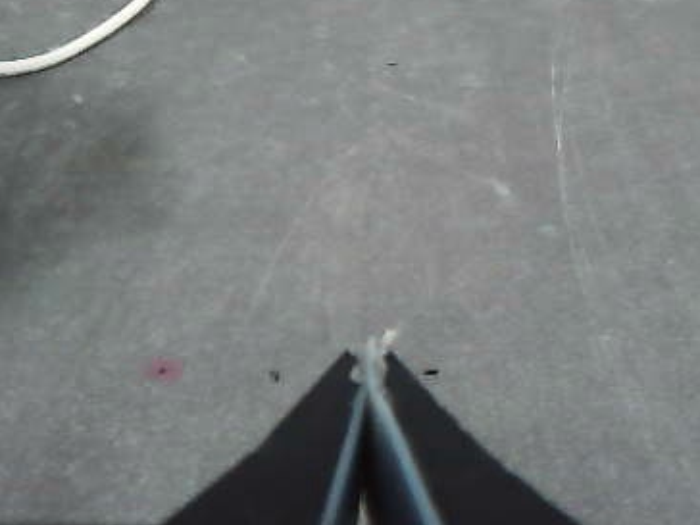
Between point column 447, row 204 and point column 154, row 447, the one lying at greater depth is point column 447, row 204.
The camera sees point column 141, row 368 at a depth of 298 millimeters.
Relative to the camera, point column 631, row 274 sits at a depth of 345 millimeters.
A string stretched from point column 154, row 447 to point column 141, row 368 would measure 35 millimeters.
